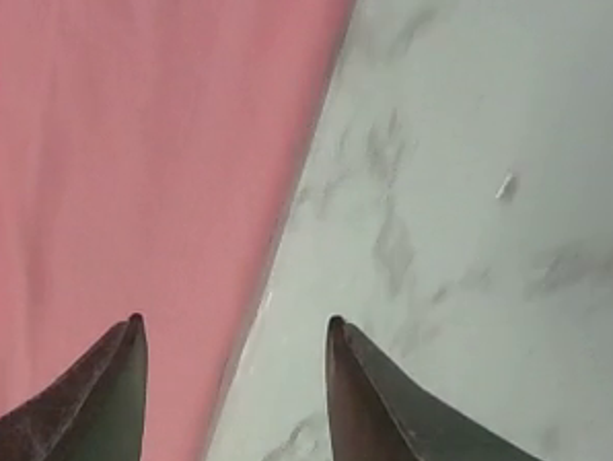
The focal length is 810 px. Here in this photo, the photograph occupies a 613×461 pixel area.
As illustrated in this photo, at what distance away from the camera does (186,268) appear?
0.28 metres

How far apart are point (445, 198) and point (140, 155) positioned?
4.19 inches

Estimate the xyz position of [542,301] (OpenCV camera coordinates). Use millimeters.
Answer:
(69, 21, 243)

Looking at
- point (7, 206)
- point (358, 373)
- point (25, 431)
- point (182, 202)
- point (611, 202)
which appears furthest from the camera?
point (7, 206)

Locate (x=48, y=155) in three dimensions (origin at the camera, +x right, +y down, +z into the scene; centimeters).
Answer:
(-9.6, -2.8, 29.3)

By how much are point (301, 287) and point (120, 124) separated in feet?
0.28

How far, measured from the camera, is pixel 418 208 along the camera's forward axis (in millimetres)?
250

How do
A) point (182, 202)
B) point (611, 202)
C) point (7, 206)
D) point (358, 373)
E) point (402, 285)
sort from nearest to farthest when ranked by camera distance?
point (358, 373) < point (611, 202) < point (402, 285) < point (182, 202) < point (7, 206)

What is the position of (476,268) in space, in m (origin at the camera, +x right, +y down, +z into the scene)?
(0.051, 0.012, 0.248)

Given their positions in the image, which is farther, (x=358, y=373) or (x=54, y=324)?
(x=54, y=324)

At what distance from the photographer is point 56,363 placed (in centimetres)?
30.8

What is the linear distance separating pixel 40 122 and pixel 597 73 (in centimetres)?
19.0

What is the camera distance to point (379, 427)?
3.78 inches

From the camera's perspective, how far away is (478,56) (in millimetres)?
237

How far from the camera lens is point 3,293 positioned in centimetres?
31.1

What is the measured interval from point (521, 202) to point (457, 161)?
0.02 meters

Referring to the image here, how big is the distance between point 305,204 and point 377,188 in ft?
0.08

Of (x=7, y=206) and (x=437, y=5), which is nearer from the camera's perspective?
(x=437, y=5)

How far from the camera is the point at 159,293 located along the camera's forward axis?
0.940ft

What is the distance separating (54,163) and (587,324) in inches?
7.47

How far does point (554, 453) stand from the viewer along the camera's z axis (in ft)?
0.82

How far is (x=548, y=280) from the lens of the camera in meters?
0.24

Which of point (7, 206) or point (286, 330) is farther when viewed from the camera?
point (7, 206)
